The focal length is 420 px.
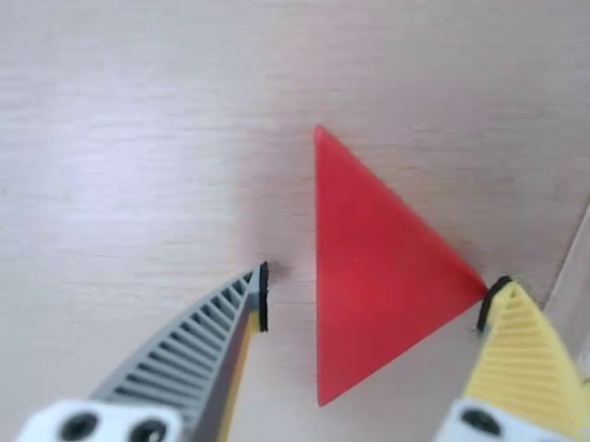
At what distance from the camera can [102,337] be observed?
0.14 metres

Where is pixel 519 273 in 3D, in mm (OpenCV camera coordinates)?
(69, 17, 125)

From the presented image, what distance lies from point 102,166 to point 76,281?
4.1 centimetres

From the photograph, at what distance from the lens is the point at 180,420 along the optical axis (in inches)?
2.77

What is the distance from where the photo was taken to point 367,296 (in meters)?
0.12

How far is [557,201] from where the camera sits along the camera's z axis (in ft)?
0.37

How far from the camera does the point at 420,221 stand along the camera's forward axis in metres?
0.12

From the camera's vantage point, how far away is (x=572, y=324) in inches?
5.01

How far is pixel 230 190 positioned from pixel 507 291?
3.07 inches

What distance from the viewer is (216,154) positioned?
0.358ft

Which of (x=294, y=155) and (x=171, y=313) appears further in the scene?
(x=171, y=313)

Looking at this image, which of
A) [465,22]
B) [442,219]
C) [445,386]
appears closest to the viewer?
[465,22]

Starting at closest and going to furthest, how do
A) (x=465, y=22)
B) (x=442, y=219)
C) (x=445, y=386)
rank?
(x=465, y=22), (x=442, y=219), (x=445, y=386)

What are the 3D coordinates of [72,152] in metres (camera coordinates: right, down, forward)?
(-0.055, -0.016, 0.109)

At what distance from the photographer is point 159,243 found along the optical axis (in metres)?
0.12

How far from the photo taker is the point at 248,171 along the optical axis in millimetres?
111

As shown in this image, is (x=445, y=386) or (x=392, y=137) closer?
(x=392, y=137)

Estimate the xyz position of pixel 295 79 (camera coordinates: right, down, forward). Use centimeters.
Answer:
(0.2, -3.2, 10.0)

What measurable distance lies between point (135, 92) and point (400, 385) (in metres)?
0.13

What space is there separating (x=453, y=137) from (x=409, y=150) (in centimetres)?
1.1

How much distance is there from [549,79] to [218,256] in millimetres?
96

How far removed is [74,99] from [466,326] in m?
0.13

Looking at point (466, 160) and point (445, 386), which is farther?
point (445, 386)
